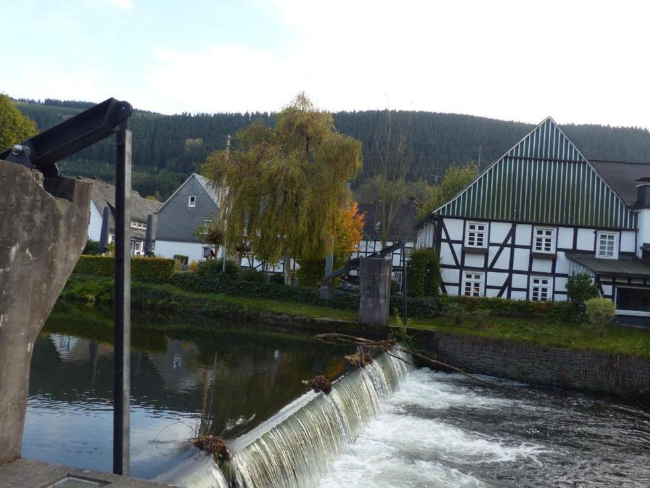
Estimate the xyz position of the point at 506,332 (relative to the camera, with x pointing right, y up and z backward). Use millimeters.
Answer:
(6504, -3188, -21898)

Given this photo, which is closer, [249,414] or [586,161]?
[249,414]

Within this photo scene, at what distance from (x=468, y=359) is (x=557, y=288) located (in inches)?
378

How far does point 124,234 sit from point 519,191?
2621 centimetres

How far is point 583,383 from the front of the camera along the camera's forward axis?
1925cm

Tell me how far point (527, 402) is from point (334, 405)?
7357mm

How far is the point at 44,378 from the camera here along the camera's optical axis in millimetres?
12014

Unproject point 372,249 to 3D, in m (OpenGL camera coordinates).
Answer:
(3.04, -0.34, -39.28)

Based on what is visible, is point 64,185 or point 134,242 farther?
point 134,242

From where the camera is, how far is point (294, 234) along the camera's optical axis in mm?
26452

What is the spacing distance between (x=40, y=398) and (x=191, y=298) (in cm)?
1818

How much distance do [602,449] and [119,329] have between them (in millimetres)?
10886

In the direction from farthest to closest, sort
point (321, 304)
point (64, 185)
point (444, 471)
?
point (321, 304) → point (444, 471) → point (64, 185)

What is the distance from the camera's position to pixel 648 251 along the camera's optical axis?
90.3ft

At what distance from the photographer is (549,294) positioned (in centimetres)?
2818

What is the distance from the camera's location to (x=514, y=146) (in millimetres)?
29529

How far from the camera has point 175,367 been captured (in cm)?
1452

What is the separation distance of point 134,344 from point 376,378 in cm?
719

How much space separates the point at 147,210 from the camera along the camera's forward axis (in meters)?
59.4

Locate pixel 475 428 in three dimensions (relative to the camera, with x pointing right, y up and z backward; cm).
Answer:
(327, -401, -1322)

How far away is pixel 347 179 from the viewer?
89.4ft

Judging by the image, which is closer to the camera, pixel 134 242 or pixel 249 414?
pixel 249 414

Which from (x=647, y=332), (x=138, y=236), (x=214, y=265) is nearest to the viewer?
(x=647, y=332)
